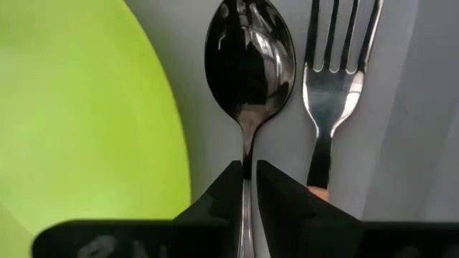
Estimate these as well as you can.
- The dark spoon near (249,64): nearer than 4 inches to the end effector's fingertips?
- yep
